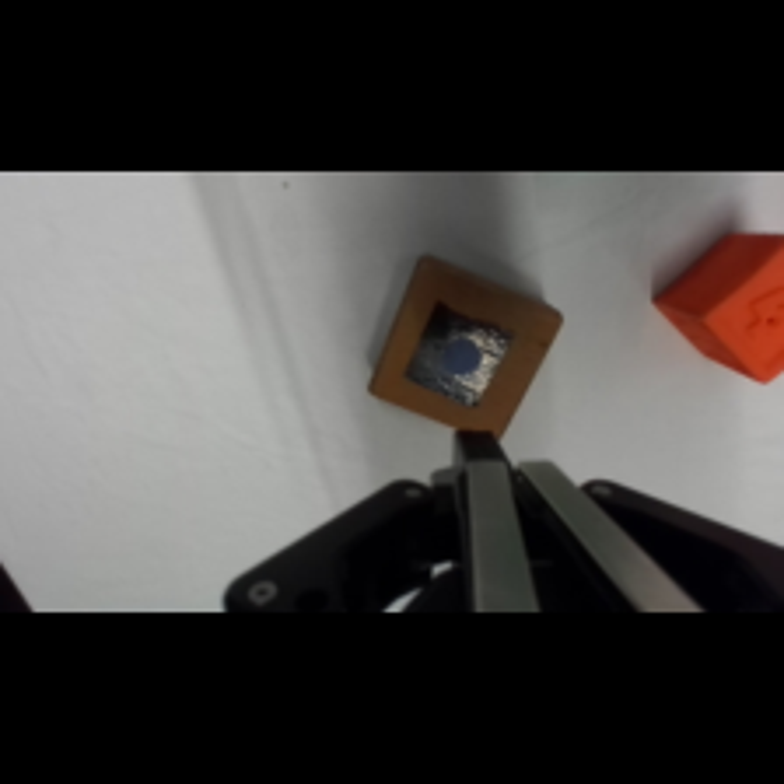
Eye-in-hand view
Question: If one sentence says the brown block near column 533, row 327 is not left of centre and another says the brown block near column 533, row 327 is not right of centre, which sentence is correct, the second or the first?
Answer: the first

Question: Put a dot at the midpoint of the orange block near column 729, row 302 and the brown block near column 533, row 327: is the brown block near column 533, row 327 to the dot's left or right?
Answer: left

